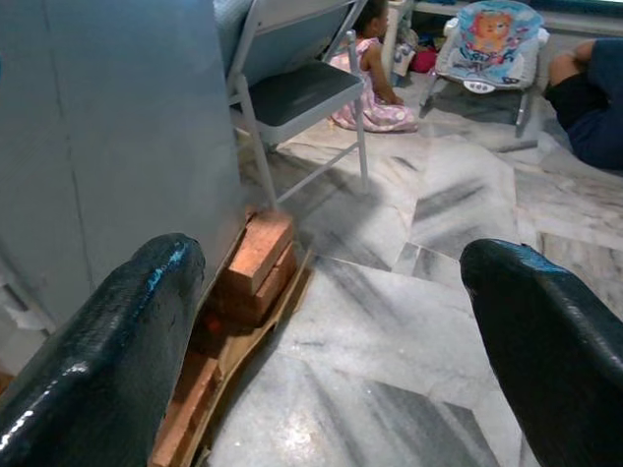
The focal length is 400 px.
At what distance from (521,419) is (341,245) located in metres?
1.063

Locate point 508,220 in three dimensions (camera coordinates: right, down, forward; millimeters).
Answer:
(615, -40, 1239)

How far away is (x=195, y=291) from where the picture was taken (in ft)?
0.314

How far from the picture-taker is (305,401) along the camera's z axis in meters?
0.833

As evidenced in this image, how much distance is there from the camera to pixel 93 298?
6.6cm

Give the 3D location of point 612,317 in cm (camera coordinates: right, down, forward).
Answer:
(5.0, 1.4, 6.6)

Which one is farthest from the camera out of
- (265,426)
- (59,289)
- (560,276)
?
(265,426)

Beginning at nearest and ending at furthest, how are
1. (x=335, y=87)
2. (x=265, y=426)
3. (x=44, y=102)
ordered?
(x=44, y=102) → (x=265, y=426) → (x=335, y=87)

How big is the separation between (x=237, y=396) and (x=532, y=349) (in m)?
0.843

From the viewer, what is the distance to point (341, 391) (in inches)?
33.49

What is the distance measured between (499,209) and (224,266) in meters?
0.913

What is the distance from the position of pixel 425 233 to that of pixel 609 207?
660 millimetres

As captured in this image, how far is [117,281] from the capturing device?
0.069 m

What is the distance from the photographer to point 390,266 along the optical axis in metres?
1.090

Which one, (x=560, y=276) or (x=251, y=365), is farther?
(x=251, y=365)

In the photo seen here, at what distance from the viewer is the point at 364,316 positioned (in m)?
0.980

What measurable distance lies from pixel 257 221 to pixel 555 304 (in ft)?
2.885

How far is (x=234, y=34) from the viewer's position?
711 millimetres

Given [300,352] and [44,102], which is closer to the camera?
[44,102]

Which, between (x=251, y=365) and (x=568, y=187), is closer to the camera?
(x=251, y=365)

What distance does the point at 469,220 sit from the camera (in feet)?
4.043

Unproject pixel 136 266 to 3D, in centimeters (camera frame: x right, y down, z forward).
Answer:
(-3.3, 0.6, 7.5)

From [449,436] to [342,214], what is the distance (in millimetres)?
663
